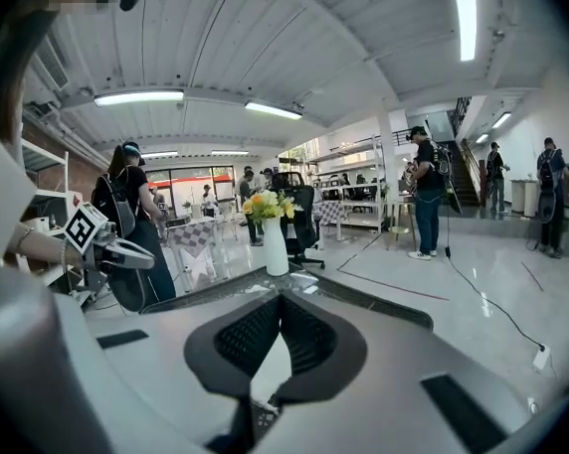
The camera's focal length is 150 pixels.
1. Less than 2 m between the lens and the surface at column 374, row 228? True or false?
False.
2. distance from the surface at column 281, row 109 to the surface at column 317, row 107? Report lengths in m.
1.13 m.
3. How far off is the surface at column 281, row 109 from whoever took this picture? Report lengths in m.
2.23 m.
